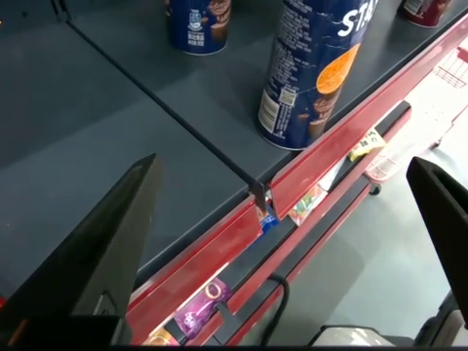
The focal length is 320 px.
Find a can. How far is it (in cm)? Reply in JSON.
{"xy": [323, 25], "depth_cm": 20.9}
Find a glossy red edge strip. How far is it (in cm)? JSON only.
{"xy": [296, 178], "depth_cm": 30.0}
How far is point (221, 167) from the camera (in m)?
0.27
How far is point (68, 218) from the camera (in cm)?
22.8
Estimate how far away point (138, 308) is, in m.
0.21
